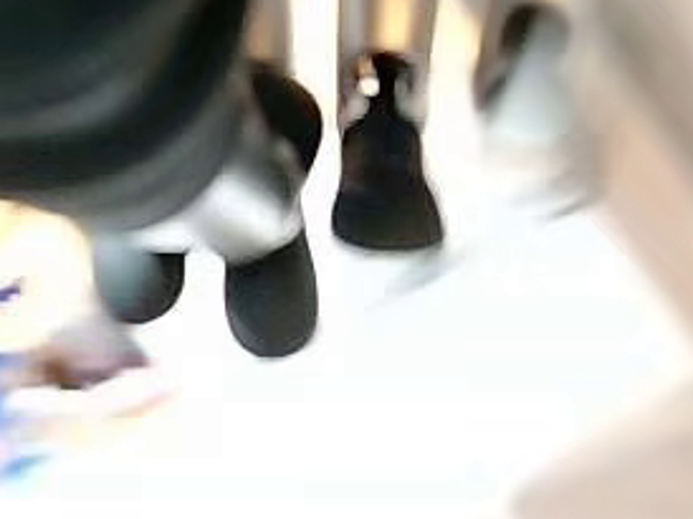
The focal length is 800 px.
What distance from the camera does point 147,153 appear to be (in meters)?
0.10

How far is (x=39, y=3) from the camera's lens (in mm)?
68

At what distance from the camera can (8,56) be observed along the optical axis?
7.0 cm

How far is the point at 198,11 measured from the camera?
3.97 inches

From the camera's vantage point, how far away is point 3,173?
83 millimetres

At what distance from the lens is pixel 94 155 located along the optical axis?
0.280 ft
